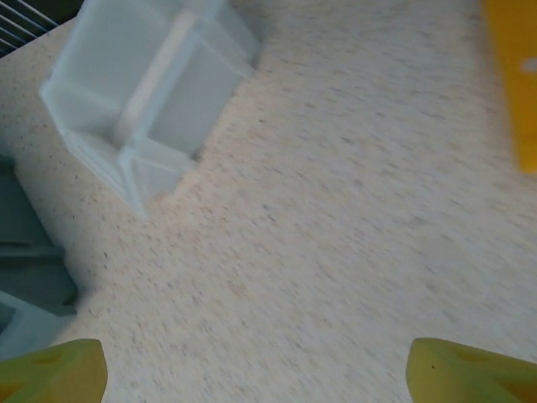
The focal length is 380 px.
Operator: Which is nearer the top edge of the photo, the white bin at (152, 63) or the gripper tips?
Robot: the white bin at (152, 63)
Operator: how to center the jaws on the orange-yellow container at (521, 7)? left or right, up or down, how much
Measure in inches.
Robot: right 5.6; up 3.3
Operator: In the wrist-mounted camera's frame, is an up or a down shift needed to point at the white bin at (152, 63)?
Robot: up
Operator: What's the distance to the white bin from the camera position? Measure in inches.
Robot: 14.3
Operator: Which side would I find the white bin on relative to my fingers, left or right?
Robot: left
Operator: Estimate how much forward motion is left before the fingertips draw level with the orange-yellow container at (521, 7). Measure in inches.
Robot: 6.4
